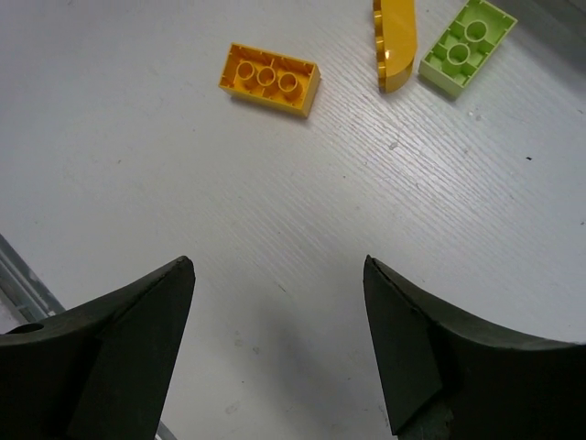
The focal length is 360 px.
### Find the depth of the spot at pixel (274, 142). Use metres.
~0.266 metres

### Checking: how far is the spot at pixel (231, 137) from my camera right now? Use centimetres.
~27.3 centimetres

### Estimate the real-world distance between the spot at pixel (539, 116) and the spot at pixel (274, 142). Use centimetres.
~17.5 centimetres

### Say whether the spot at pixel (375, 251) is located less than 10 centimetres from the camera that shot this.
nope

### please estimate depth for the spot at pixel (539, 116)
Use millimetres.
~225 millimetres

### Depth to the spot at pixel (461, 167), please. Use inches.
~9.3 inches

